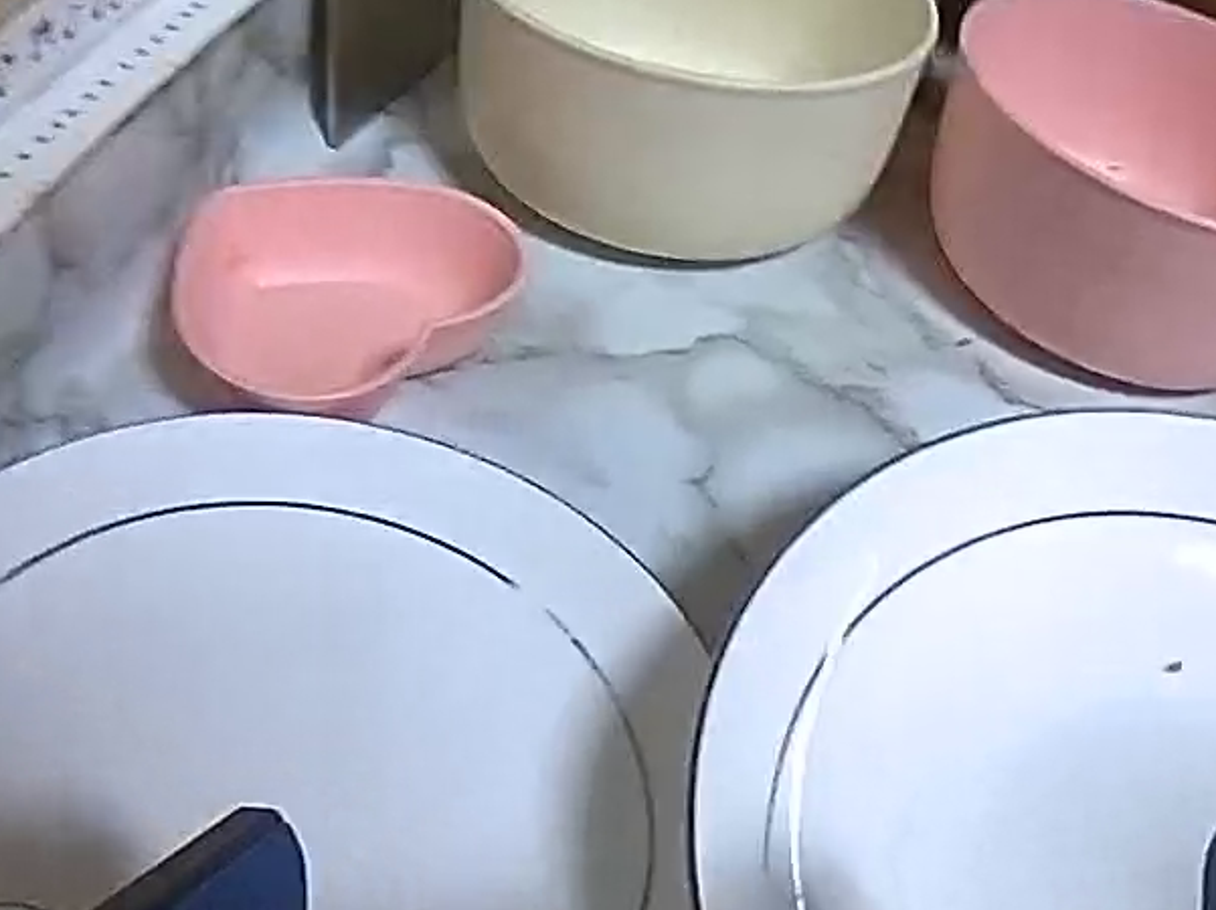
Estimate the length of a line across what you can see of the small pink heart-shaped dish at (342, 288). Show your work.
Physical span: about 7.3 cm
Edge pixels: (166, 294), (514, 294)
Span in the image = 514 - 166 = 348 px
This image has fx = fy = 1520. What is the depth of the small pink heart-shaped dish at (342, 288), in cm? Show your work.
Depth = focal length * physical span / span in the image = 1520 * 7.3 / 348 = 31.9 cm
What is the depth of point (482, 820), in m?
0.24
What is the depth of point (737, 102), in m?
0.31
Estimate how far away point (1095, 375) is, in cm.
36.0
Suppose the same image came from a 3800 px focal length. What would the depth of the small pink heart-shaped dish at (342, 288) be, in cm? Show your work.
Depth = focal length * physical span / span in the image = 3800 * 7.3 / 348 = 79.7 cm
